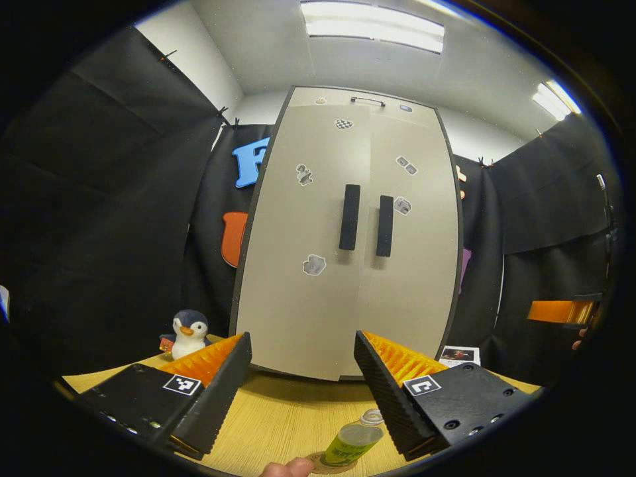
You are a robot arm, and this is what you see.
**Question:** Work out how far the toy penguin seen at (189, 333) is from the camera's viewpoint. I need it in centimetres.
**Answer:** 46 cm.

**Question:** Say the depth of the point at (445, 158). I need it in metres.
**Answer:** 0.49 m.

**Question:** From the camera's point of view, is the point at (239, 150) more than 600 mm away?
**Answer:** Yes.

